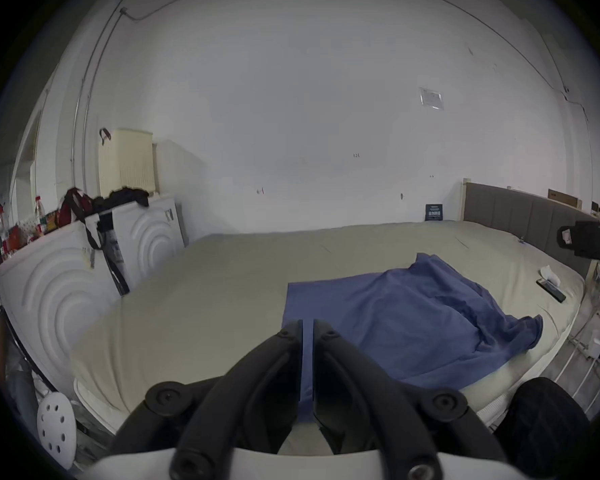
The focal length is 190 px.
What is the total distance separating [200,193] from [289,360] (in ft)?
4.580

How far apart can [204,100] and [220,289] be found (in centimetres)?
128.2

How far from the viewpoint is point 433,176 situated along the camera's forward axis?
1.169m

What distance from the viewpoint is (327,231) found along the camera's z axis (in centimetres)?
112.6

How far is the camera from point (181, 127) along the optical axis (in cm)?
105.9

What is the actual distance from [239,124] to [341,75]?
0.762 meters

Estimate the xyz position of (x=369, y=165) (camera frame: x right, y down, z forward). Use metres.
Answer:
(0.462, -0.504, 1.161)

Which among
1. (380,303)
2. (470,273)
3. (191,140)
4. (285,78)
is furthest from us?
(191,140)

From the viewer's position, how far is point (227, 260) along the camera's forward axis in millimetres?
819

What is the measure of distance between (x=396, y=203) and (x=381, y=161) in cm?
31.6

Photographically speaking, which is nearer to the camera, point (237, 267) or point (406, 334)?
point (406, 334)

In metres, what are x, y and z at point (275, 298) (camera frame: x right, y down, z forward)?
(-0.071, 0.168, 0.536)

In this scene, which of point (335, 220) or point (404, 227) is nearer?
point (404, 227)

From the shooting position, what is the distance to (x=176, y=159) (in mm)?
1135

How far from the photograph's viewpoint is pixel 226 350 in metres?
0.359

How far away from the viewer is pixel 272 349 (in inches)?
3.03

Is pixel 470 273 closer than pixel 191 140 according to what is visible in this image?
Yes

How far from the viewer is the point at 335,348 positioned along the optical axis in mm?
76

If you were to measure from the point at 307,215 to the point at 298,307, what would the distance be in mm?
858

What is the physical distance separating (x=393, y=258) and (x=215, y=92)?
1487 mm

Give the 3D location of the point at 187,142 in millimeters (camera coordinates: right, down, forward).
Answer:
(-807, -694, 1099)

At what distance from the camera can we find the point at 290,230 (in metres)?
1.245

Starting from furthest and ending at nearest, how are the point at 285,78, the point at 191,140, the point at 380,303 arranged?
the point at 191,140
the point at 285,78
the point at 380,303
